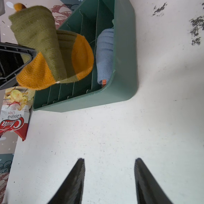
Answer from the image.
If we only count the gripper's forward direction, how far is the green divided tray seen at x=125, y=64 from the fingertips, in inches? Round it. about 5 in
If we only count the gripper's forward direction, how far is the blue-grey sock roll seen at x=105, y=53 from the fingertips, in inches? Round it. about 6 in
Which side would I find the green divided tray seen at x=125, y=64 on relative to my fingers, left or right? right
